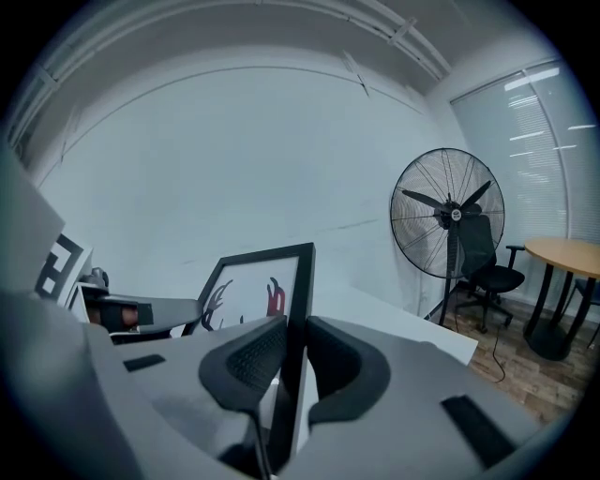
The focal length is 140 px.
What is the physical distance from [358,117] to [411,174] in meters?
0.472

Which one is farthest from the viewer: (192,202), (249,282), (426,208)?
(426,208)

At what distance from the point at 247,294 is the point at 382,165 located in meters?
0.964

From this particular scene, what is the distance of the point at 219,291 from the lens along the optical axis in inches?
5.81

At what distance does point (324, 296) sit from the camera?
63.4 cm

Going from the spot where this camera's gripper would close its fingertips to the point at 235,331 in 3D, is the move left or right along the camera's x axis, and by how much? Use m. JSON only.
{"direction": "left", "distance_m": 0.033}

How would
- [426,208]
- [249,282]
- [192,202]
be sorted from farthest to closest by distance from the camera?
1. [426,208]
2. [192,202]
3. [249,282]

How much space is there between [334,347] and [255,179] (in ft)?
1.986

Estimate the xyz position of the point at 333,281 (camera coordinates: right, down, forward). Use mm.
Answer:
(160, 189, 666)

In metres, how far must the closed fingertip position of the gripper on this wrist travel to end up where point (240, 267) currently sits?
0.085

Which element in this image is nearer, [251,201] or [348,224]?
[251,201]

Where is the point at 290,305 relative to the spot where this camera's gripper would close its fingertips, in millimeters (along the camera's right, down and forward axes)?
(-2, 1, 11)

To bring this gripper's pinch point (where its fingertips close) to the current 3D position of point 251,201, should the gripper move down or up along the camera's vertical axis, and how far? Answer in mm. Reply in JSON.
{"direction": "up", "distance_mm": 222}

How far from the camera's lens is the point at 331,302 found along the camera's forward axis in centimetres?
57.6

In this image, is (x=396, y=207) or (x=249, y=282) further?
(x=396, y=207)

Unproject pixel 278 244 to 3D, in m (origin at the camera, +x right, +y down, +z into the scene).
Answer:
(-0.089, 0.006, 0.585)

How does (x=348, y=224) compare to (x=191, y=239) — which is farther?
(x=348, y=224)

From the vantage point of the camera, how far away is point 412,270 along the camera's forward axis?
0.846 metres

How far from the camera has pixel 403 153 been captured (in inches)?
30.87

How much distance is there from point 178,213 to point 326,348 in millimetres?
661

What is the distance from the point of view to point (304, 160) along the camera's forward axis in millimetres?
594

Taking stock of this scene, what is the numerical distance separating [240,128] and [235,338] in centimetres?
74.8

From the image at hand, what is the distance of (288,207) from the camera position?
23.10 inches

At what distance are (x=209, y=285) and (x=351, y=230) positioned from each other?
0.649m

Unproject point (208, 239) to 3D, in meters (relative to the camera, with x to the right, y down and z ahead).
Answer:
(-0.362, -0.013, 0.504)

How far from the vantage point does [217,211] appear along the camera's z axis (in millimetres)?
508

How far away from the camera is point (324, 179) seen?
62.6 centimetres
